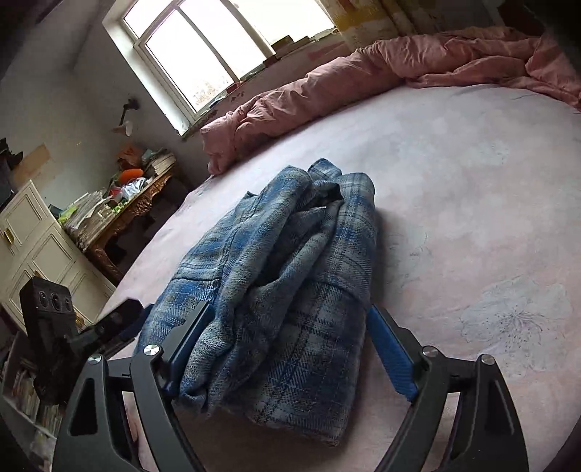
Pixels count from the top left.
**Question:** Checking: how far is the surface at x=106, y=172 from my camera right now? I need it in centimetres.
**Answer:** 123.6

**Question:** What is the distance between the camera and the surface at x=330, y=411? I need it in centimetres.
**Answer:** 8.5

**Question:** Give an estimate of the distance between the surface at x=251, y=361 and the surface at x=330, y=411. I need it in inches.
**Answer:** 1.8

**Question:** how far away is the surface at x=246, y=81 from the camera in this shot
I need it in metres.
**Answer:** 0.997

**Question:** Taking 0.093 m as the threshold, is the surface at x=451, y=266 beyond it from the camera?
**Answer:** Yes

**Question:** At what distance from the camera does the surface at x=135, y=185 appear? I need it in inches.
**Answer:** 47.8

